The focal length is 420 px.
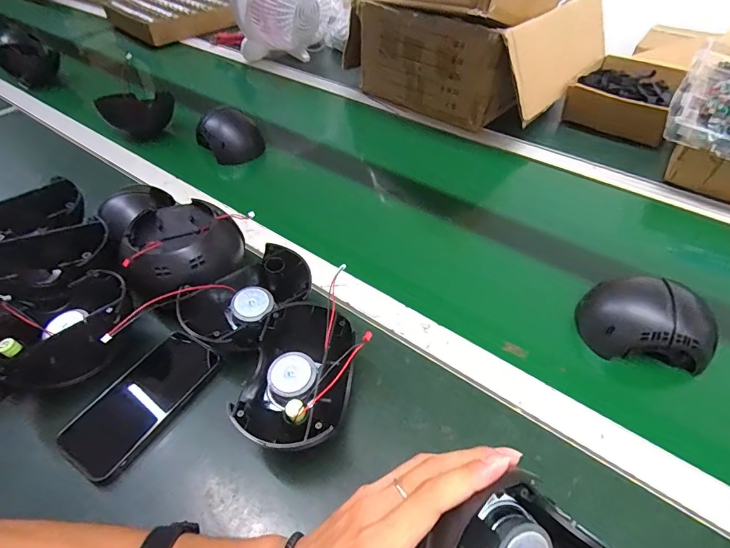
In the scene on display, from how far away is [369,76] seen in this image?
2.904 feet

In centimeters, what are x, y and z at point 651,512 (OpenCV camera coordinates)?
(23.5, 19.6, 34.3)

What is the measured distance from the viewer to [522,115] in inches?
28.26

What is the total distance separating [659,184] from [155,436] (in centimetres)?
79.1

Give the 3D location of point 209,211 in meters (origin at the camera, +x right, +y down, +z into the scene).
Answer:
(-0.181, -0.072, 0.486)

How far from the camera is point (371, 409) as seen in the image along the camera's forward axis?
404mm

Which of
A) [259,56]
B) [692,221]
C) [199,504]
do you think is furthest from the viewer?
[259,56]

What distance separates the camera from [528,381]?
16.74 inches

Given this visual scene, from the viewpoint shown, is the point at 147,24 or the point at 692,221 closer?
the point at 692,221

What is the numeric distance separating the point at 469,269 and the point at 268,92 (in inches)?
28.09

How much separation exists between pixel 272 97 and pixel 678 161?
94.4 centimetres

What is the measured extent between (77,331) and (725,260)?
949mm

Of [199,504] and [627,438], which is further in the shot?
[627,438]

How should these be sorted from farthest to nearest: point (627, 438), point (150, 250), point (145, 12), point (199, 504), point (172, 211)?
point (145, 12), point (172, 211), point (150, 250), point (627, 438), point (199, 504)

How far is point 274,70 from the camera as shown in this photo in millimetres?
1099

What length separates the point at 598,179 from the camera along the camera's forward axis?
2.376 feet

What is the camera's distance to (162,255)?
0.435 metres

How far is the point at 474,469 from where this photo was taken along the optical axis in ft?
0.774

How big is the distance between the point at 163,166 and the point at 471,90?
600 millimetres

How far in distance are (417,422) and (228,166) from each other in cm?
57.2

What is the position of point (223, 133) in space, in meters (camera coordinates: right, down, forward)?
(-0.243, -0.241, 0.721)

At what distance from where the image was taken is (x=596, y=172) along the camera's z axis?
720mm
